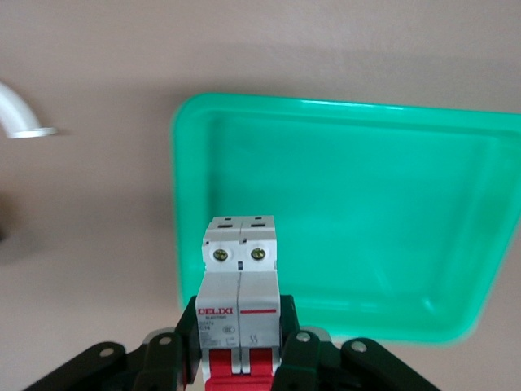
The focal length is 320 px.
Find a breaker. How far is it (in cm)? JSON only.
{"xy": [238, 303], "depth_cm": 13.5}
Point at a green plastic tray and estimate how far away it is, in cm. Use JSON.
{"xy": [393, 201], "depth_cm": 32.4}
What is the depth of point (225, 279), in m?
0.149
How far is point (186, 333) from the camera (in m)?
0.123
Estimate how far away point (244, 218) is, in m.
0.186
